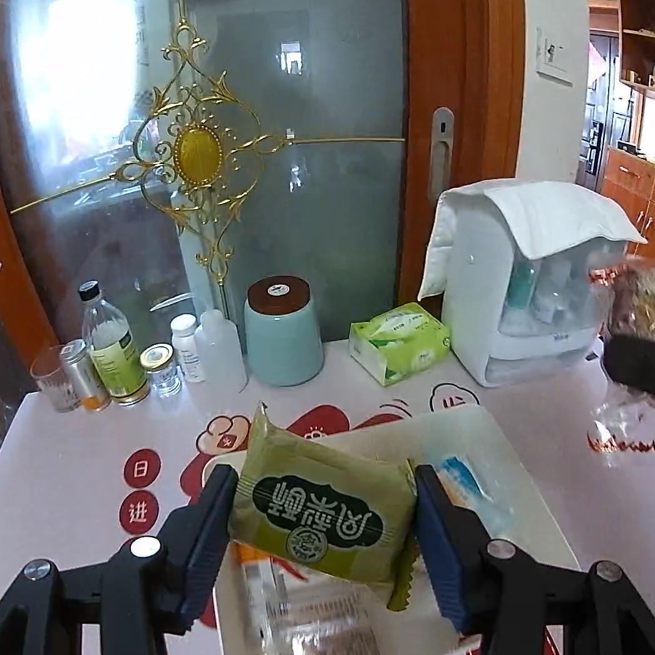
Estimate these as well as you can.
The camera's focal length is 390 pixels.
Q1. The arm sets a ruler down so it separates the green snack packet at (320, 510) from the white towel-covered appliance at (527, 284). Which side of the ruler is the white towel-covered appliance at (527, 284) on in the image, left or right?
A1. right

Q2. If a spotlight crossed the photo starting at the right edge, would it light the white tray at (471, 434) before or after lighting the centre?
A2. before

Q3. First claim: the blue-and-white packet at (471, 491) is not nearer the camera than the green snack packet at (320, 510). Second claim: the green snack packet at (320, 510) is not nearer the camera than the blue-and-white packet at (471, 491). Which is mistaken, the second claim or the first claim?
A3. the second claim

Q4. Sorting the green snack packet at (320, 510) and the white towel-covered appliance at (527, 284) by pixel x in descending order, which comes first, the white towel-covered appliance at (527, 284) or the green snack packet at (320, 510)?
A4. the white towel-covered appliance

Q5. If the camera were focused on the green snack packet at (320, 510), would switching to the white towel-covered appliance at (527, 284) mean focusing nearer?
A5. no

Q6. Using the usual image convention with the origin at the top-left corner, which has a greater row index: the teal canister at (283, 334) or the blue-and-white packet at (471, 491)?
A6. the blue-and-white packet

